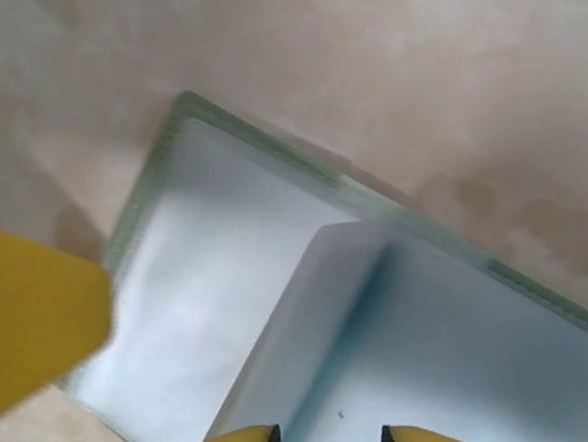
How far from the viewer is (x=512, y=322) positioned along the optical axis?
5.07 inches

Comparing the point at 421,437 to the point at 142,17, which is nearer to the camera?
the point at 421,437

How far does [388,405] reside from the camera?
5.31 inches

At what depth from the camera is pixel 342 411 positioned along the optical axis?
0.140 m

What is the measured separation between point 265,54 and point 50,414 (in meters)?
0.138

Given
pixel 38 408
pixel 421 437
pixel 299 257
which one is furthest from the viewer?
pixel 38 408

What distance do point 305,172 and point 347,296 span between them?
3.7 cm

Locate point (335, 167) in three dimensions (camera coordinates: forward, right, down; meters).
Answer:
(0.151, 0.011, -0.014)

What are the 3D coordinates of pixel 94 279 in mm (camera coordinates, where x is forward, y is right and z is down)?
(106, -37, 11)

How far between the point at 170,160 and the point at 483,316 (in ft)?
0.332

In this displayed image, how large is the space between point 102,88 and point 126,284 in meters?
0.064

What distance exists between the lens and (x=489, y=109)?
0.442ft

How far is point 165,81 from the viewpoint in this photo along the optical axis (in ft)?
0.574

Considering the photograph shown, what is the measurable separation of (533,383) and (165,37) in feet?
0.469

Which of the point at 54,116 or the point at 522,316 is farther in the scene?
the point at 54,116

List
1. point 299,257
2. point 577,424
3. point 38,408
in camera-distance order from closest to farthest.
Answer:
point 577,424
point 299,257
point 38,408

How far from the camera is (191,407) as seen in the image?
16.2cm

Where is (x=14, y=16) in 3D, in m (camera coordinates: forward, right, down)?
(0.202, -0.097, -0.071)

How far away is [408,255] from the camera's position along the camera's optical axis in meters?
0.141

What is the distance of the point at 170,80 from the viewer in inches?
6.85

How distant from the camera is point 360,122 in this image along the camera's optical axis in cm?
14.8

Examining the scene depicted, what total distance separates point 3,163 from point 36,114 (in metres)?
0.022

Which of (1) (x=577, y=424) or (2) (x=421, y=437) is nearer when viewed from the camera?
(2) (x=421, y=437)
